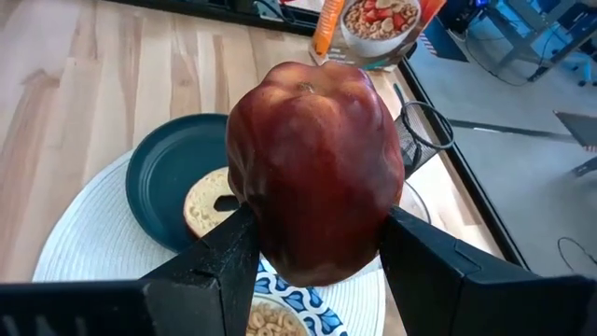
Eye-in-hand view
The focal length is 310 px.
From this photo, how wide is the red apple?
I'd estimate 2.0 inches.
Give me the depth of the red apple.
The depth is 3.2 inches.
